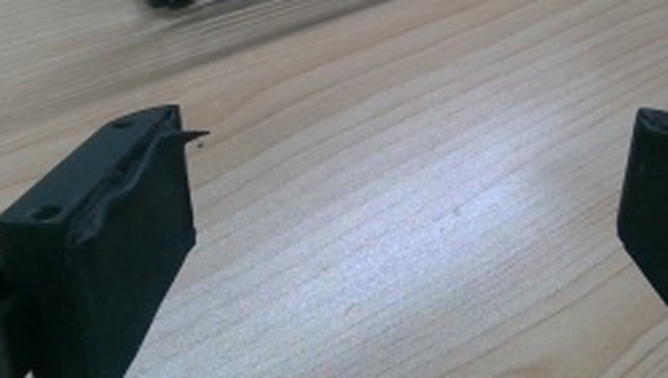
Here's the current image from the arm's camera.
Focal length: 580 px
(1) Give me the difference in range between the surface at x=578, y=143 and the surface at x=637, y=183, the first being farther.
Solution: 0.117m
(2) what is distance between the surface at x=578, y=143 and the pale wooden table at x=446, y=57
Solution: 0.062m
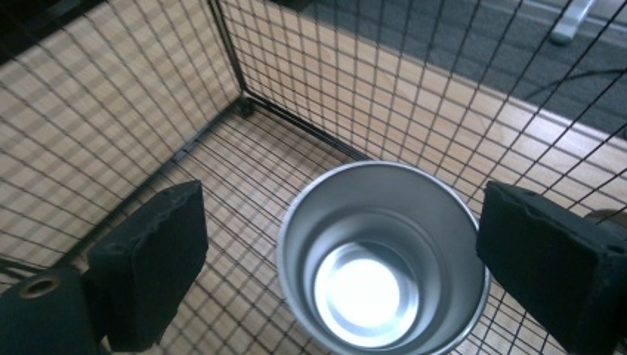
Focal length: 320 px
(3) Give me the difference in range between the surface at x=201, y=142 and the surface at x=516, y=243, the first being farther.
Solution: 0.194m
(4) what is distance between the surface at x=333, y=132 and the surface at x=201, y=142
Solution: 0.110m
